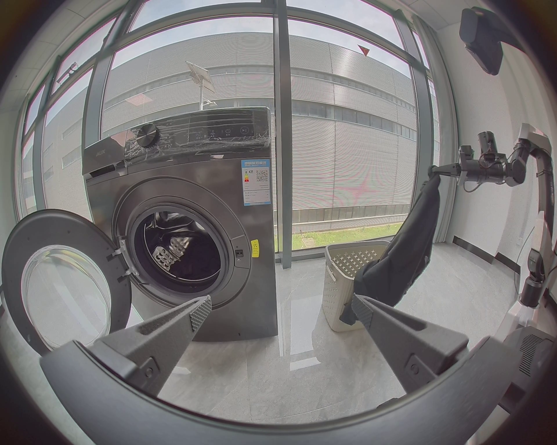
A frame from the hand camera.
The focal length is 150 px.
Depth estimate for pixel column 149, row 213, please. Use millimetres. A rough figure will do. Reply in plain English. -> Around 330 millimetres.
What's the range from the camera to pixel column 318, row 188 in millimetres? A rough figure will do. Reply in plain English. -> Close to 1066 millimetres.
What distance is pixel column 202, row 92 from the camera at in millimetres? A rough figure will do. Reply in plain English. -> About 726 millimetres.
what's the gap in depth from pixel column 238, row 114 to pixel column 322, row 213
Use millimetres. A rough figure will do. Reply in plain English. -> By about 856 millimetres.
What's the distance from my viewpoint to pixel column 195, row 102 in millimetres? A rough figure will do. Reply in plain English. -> Estimated at 744 millimetres.
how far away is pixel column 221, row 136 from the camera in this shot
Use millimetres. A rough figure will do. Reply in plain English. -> Maybe 297 millimetres.
